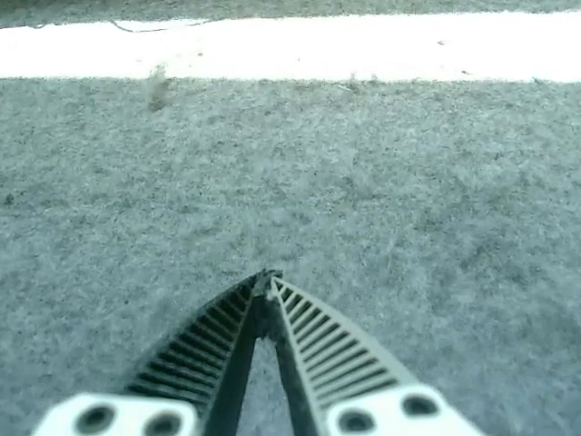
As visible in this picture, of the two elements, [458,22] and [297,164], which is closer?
[297,164]

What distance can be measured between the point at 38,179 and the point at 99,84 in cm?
7.4

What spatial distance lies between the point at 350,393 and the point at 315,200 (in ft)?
0.444

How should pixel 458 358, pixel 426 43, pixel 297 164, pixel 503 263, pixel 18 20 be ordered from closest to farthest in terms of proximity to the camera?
pixel 458 358
pixel 503 263
pixel 297 164
pixel 426 43
pixel 18 20

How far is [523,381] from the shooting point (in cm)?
16.3

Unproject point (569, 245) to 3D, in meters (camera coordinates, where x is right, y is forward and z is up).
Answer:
(0.131, 0.193, -0.013)

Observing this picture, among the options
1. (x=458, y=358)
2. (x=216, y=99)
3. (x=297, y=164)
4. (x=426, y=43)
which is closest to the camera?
(x=458, y=358)

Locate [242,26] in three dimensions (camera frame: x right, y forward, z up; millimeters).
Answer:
(-33, 282, 131)

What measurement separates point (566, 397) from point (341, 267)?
10.1cm

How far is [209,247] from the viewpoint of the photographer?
19.5 centimetres

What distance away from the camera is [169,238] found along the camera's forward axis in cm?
19.8

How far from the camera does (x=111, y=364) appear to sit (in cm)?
16.9

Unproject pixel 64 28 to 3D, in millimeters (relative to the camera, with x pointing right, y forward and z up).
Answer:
(-157, 284, 132)

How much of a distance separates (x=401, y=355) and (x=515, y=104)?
0.546 ft

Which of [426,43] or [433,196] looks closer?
[433,196]

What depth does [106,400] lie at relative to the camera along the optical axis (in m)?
0.074

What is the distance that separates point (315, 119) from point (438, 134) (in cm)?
7.0

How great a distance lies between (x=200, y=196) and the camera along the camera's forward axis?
21.0 centimetres

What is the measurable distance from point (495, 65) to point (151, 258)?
234 mm

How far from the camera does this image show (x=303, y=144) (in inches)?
8.93

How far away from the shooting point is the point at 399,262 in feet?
0.622

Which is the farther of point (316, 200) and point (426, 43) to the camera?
point (426, 43)

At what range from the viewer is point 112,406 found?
0.073 meters
